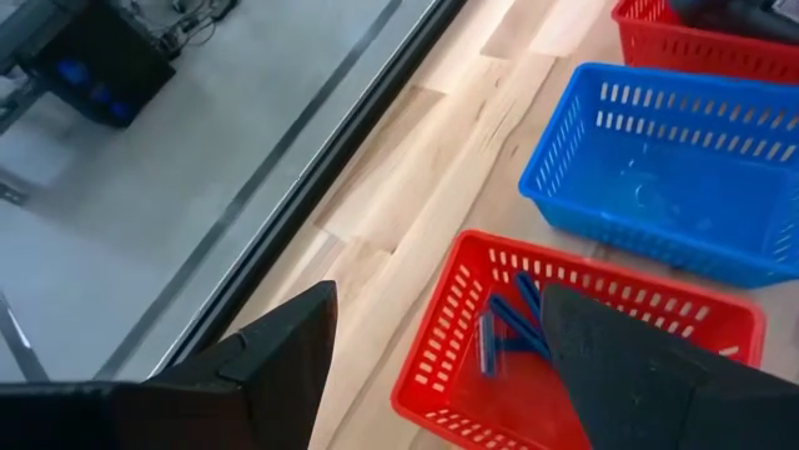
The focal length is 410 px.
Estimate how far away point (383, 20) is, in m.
2.082
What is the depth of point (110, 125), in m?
2.247
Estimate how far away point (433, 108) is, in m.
0.389
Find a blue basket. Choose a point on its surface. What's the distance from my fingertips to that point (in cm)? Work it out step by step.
Where the fingertips would meet: pixel (440, 300), depth ≈ 11.0 cm
Blue basket: pixel (662, 175), depth ≈ 28.3 cm
Forward = object depth − fingertip depth = 28.3 − 11.0 = 17.3 cm
Right of the fingertips ≈ 17.3 cm
Down from the fingertips ≈ -5.7 cm
Straight-line distance = √(forward² + right² + down²) = √(17.3² + 17.3² + (-5.7)²) = 25.1 cm
